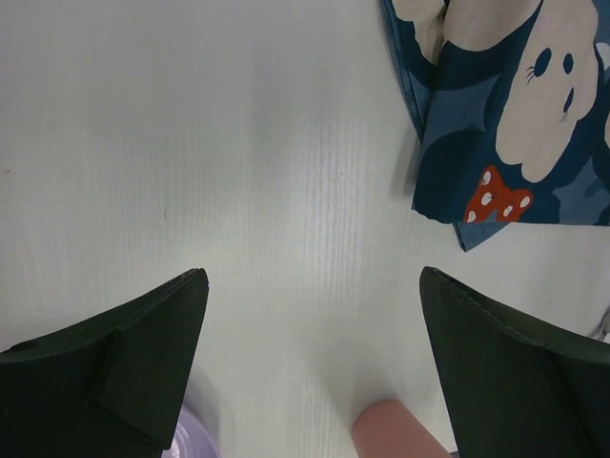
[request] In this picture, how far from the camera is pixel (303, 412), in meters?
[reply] approx. 0.322 meters
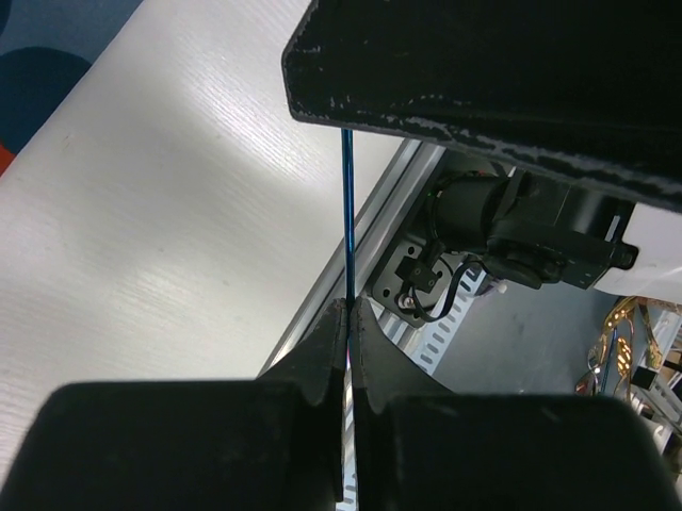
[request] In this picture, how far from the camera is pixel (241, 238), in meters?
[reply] approx. 0.275 meters
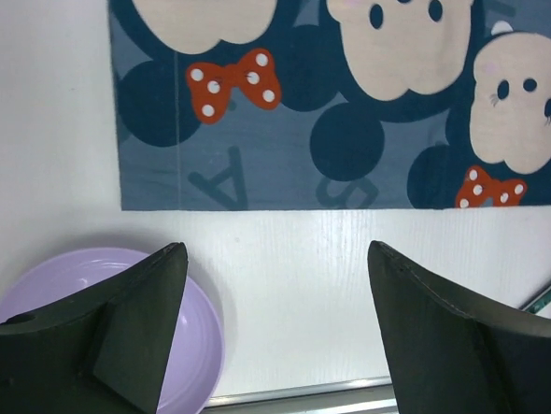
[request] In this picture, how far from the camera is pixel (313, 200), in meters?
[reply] approx. 0.344 meters
